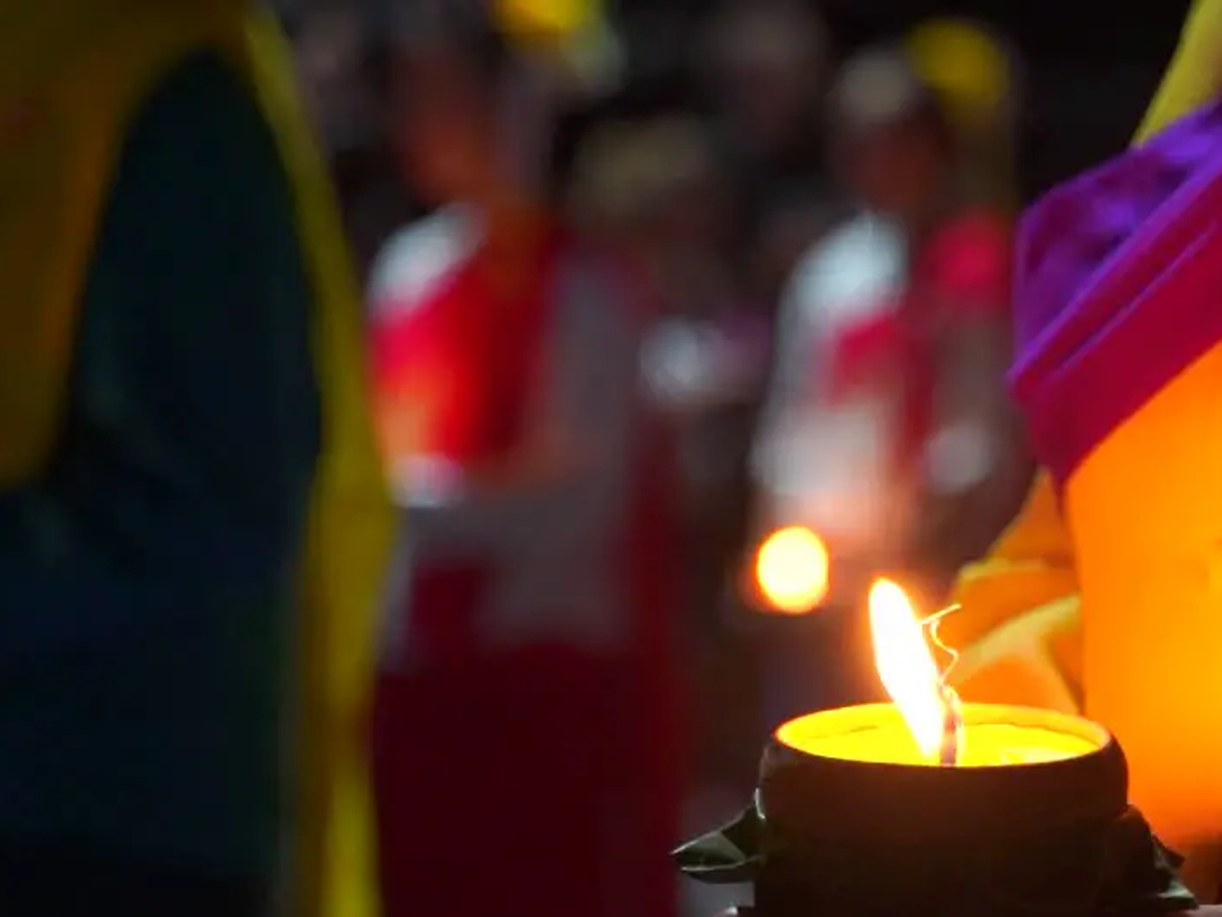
The candle holder bowl at [935, 843] appears at a camera distance of 3.6 feet.
